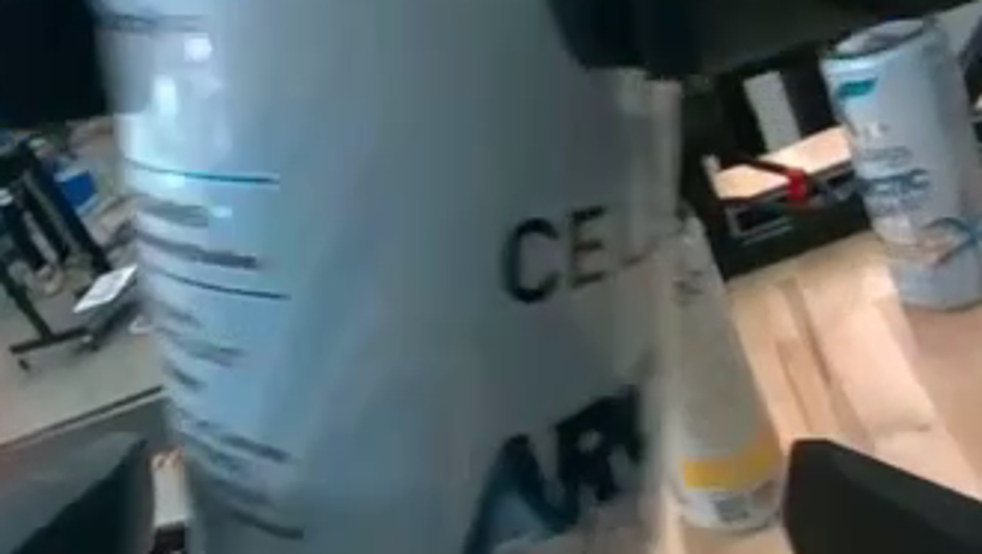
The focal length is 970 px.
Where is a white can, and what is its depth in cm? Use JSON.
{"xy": [727, 478], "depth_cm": 44.0}
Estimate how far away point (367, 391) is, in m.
0.088
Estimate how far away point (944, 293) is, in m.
0.514
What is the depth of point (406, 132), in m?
0.080
